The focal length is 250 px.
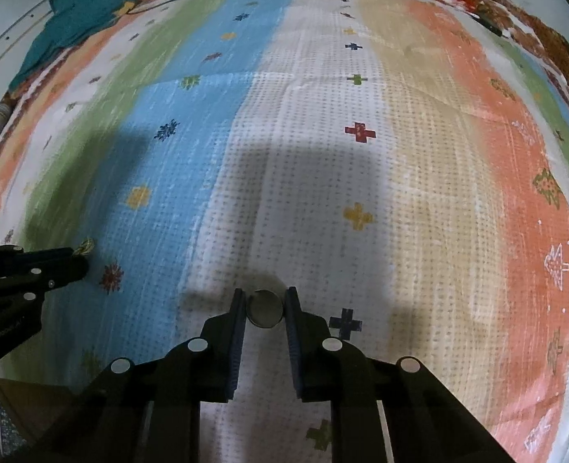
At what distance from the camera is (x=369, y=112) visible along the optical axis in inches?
6.19

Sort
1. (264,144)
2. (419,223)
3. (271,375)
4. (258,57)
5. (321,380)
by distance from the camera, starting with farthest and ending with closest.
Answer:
(258,57)
(264,144)
(419,223)
(271,375)
(321,380)

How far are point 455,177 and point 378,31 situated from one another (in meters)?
0.216

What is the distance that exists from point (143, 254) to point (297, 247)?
0.090 metres

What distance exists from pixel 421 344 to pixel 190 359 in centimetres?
10.7

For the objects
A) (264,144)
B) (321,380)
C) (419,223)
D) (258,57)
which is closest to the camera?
(321,380)

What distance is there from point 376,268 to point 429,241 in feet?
0.119

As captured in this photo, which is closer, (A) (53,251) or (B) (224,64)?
(A) (53,251)

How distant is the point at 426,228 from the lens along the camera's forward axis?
127mm

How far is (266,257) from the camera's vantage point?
128 mm

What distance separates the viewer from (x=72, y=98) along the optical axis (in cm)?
22.0

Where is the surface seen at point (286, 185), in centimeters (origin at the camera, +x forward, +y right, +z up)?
(14.0, 0.1, 2.5)

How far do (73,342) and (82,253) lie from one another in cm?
6.3

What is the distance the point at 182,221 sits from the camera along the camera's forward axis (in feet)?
0.459

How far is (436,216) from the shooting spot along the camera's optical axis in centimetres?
12.9

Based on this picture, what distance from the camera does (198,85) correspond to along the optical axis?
0.187 m

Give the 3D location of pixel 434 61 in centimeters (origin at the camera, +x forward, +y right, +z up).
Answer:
(19.0, 16.3, 18.1)

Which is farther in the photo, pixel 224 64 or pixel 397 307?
pixel 224 64

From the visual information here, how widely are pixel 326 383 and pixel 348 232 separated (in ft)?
0.260

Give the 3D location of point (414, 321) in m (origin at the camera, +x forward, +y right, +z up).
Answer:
(0.110, 0.066, -0.045)

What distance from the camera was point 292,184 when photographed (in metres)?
0.141

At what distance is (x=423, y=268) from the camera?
119mm

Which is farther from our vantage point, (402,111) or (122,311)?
(402,111)
